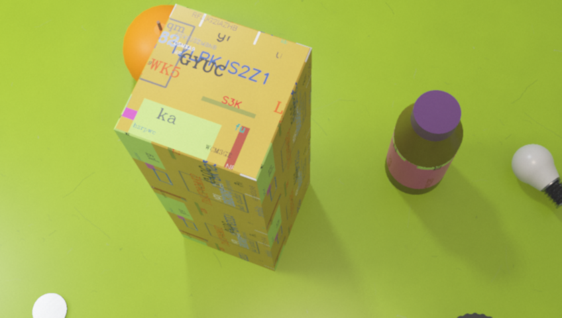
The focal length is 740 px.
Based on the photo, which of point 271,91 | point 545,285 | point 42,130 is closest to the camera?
point 271,91

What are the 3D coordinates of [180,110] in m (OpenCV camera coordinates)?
(-0.048, -0.023, 0.351)

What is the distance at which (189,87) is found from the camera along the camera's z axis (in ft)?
1.166

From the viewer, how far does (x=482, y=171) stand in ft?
1.834

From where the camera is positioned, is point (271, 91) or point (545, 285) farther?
point (545, 285)

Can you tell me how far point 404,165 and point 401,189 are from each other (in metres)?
0.048

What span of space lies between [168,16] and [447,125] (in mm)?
221

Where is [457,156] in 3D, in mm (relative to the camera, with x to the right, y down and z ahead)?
(135, -2, 564)

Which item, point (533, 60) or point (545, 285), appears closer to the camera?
point (545, 285)

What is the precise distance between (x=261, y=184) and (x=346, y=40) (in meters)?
0.277

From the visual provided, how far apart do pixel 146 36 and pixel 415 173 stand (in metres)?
0.217

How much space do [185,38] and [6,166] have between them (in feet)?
0.901

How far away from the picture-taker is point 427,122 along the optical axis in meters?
0.462

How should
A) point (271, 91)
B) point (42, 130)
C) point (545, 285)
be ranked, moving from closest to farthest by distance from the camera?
point (271, 91) → point (545, 285) → point (42, 130)

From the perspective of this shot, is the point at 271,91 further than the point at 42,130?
No

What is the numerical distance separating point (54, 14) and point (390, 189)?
1.032ft

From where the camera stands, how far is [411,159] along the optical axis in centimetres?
49.2

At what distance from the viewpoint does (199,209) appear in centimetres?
43.9

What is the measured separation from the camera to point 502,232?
0.542 metres

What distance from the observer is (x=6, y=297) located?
0.538 meters

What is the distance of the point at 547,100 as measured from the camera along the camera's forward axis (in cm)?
57.7

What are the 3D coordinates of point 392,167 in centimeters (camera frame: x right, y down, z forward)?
(8.0, 0.6, 53.4)

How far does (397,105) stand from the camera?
0.580 m
